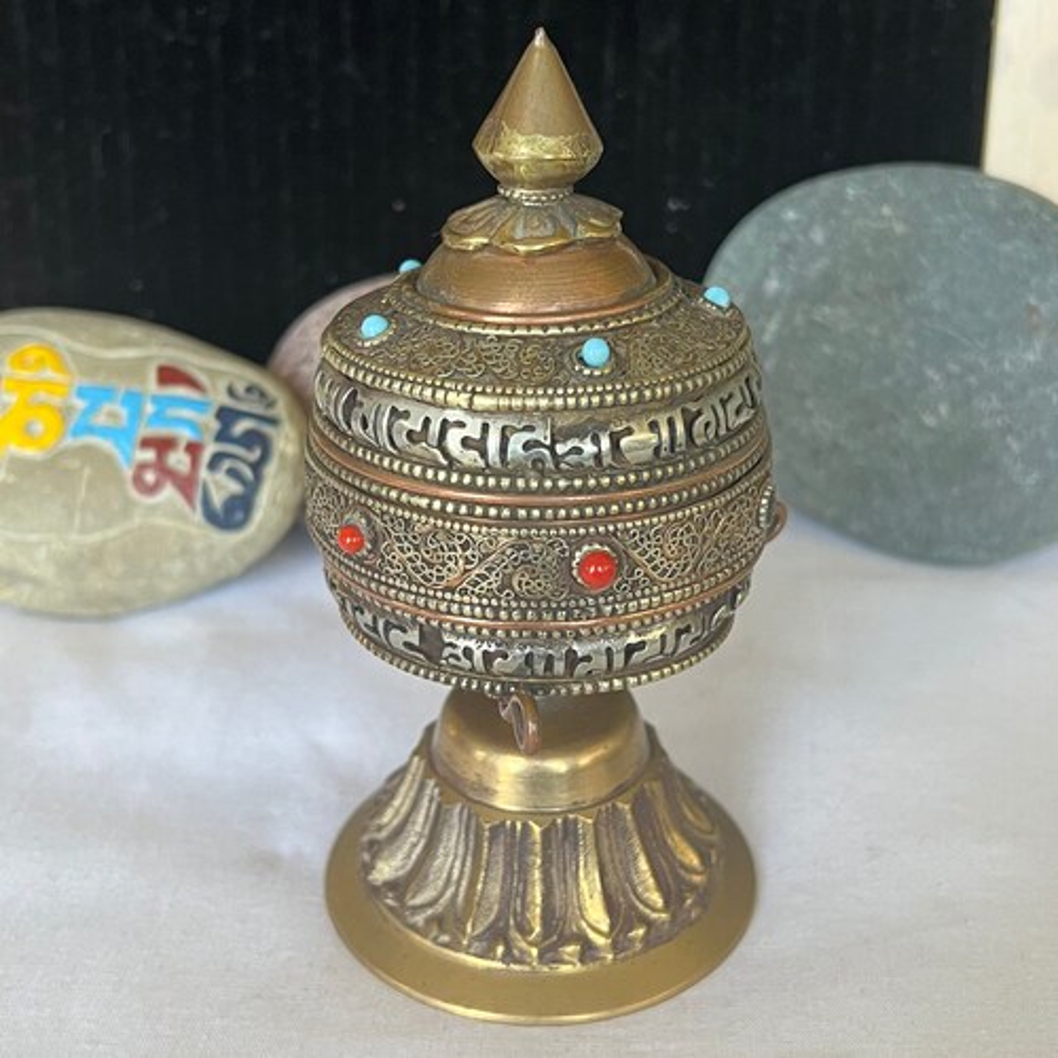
<question>Does the brass base surpass 150 mm in width?</question>
<answer>no</answer>
<question>open gripper how much for the brass prayer wheel? (in mm)</question>
<answer>It's about 56 mm across.</answer>
<question>How long is the brass prayer wheel? (in mm)</question>
<answer>That's around 134 mm.</answer>
